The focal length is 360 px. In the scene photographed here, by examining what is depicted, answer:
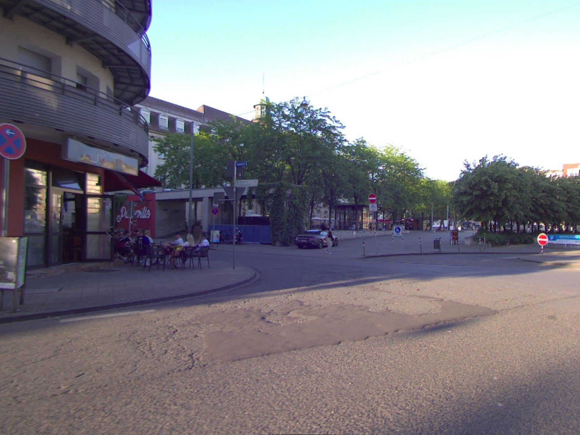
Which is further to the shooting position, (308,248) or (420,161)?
(420,161)

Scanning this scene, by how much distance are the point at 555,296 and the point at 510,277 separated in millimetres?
3041

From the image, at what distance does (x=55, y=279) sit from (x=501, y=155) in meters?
33.0

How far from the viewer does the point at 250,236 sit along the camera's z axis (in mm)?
31339

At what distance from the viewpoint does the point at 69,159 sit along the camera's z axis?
37.5ft

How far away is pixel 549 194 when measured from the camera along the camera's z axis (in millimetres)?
34163

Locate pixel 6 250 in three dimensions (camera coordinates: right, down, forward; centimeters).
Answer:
(-490, 55, 639)

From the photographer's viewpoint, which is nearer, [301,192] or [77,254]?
[77,254]

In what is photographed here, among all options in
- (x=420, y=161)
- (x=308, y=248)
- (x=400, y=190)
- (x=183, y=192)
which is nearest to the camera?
(x=308, y=248)

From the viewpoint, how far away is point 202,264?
13248 millimetres

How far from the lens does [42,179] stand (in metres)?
10.8

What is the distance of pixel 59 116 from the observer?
9.55m

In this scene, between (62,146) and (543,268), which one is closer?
(62,146)

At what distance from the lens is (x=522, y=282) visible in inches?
359

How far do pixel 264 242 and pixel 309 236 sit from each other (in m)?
4.41

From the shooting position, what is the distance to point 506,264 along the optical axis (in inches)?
581

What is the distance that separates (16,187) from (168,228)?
32963mm

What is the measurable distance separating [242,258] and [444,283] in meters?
10.0

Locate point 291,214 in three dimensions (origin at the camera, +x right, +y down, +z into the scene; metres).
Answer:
(0.20, -0.28, 30.40)

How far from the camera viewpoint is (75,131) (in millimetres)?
10239

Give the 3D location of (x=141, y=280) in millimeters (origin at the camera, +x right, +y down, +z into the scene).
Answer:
(-3836, 1561, 9438)

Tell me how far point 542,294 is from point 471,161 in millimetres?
24741

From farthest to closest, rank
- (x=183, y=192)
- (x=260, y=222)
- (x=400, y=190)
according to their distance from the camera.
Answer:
(x=400, y=190) > (x=183, y=192) > (x=260, y=222)
